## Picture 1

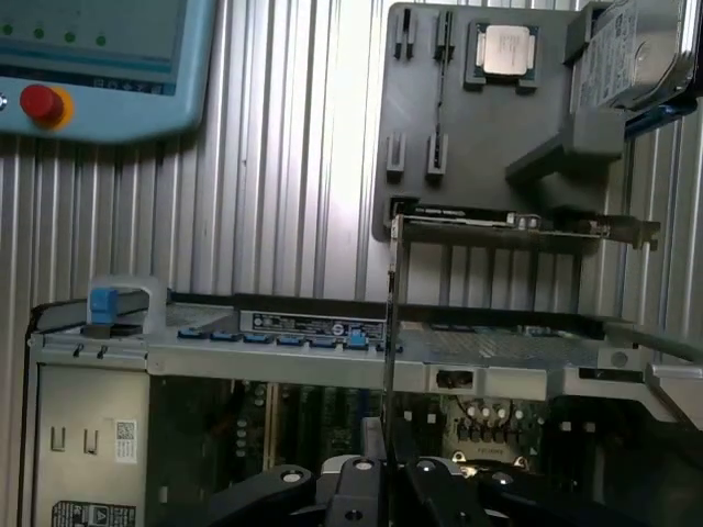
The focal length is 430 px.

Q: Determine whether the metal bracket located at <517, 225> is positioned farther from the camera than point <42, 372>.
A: Yes.
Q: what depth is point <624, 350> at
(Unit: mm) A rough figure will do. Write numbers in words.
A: Two hundred forty-seven millimetres.
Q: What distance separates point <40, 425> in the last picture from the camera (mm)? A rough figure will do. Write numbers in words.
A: Two hundred fifty-one millimetres.
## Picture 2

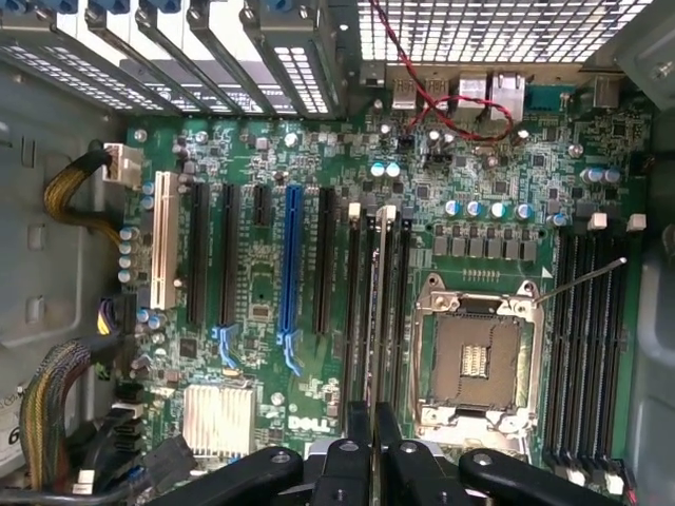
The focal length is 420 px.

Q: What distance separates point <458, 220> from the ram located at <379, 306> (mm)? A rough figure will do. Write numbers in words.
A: Seventy-one millimetres.
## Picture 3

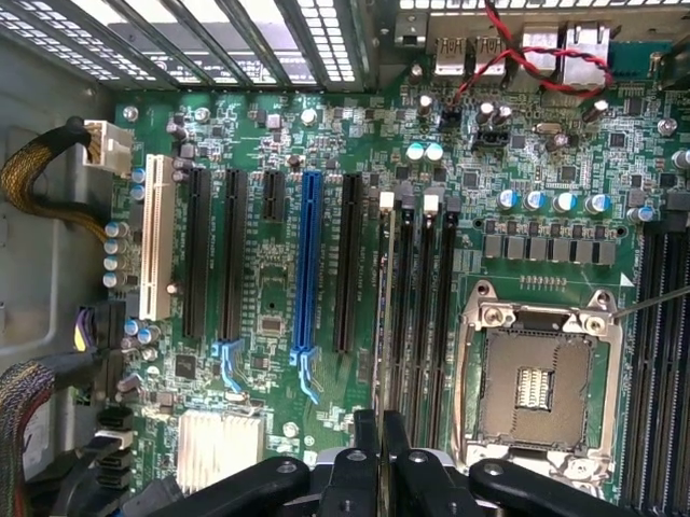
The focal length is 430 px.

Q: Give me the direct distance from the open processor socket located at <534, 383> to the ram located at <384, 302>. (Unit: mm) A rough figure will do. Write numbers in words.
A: Eighty-four millimetres.
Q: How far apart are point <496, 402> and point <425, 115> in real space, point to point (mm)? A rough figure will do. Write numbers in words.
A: One hundred forty-eight millimetres.
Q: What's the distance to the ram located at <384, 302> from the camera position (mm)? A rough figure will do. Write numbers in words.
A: Two hundred fourteen millimetres.
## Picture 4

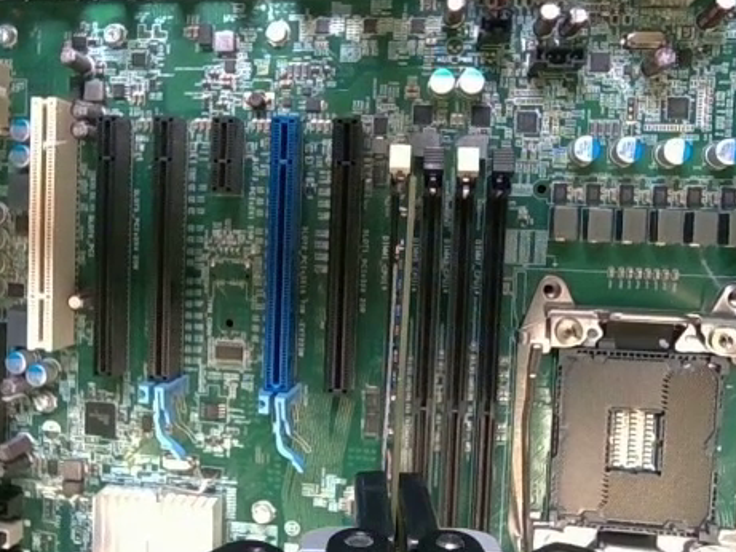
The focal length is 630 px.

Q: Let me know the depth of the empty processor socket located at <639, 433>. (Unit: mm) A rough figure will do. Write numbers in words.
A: Two hundred seven millimetres.
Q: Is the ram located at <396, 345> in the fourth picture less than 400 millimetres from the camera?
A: Yes.
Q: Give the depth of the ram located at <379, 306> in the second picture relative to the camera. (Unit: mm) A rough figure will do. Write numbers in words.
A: Two hundred fifty-six millimetres.
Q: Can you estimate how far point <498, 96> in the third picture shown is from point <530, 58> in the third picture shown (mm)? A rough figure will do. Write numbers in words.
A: Twenty-nine millimetres.
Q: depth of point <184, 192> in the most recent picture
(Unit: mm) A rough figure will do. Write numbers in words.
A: Two hundred fifteen millimetres.
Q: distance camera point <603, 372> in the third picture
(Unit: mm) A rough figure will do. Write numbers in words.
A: Two hundred four millimetres.
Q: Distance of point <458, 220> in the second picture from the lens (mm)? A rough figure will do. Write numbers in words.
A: Two hundred fifty-three millimetres.
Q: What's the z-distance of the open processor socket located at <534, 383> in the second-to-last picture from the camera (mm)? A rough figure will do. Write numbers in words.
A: Two hundred nine millimetres.
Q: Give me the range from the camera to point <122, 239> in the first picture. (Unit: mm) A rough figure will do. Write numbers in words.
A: Four hundred sixteen millimetres.
